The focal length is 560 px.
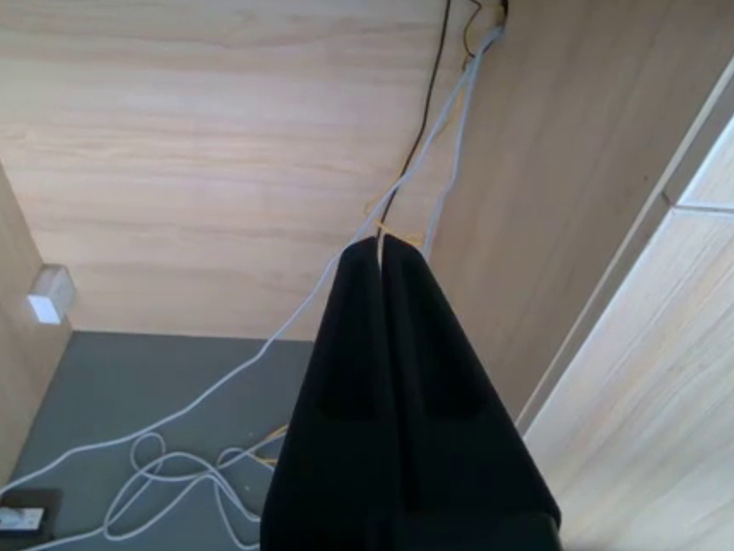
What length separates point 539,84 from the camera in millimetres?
567

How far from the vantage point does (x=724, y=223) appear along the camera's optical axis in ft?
1.236

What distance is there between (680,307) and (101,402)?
0.983m

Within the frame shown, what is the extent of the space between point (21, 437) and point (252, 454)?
16.14 inches

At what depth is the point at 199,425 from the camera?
3.429 ft

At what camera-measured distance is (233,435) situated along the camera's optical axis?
3.410ft

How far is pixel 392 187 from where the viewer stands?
893 mm

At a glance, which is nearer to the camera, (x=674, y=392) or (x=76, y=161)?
(x=674, y=392)

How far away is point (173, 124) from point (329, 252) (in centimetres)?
33.9

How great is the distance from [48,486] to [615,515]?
88.9 cm

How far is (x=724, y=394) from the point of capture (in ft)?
1.739

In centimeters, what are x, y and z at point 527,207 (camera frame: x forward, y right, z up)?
(57.5, 15.8, 6.6)

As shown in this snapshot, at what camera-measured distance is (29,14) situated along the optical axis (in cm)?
70.4

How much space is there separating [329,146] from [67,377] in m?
0.693

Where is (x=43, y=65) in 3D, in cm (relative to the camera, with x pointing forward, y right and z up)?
(75.0, -43.7, 28.3)

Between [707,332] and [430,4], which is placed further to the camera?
[430,4]

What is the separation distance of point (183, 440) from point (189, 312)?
0.247m

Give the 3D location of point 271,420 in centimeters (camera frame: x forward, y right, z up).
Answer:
(106.7, -18.1, -27.4)

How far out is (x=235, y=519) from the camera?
94.9cm

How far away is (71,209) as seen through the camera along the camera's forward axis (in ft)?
3.036

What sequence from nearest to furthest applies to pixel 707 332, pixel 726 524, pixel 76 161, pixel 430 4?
pixel 707 332 → pixel 430 4 → pixel 726 524 → pixel 76 161

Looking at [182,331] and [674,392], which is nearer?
[674,392]

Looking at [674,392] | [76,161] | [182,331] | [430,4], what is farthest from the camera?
[182,331]
